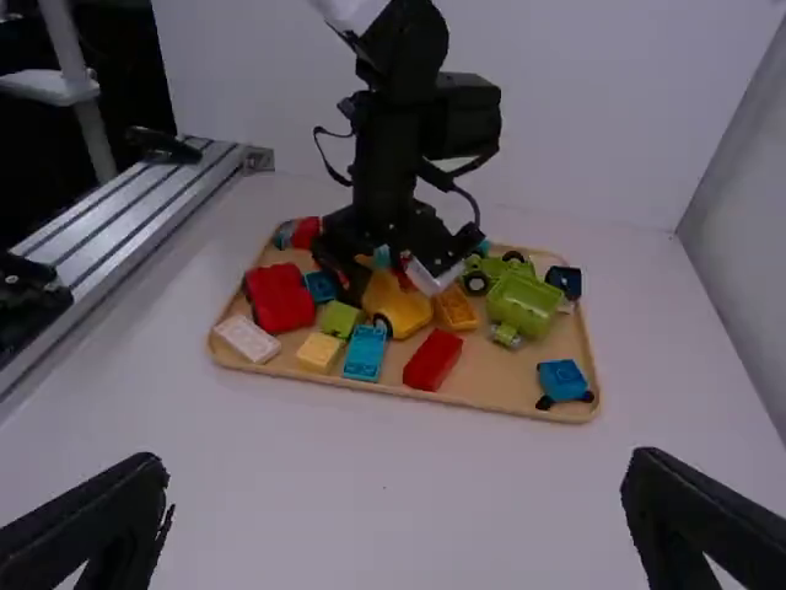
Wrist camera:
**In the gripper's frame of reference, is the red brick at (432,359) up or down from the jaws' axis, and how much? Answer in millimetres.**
The up/down offset of the red brick at (432,359) from the tool axis, in the gripper frame, is 171 millimetres down.

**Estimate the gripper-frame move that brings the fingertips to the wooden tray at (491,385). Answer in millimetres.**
The gripper should go 90 millimetres to the right, 199 millimetres down and 306 millimetres forward.

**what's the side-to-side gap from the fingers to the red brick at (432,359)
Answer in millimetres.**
Looks like 33 millimetres to the right.

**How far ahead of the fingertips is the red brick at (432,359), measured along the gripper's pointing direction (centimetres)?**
30.8 centimetres or so.

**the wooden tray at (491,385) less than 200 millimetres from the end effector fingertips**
no

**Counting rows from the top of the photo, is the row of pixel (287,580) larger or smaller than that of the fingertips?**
The row number is larger for pixel (287,580).

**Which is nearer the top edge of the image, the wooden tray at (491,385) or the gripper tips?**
The wooden tray at (491,385) is nearer the top of the image than the gripper tips.

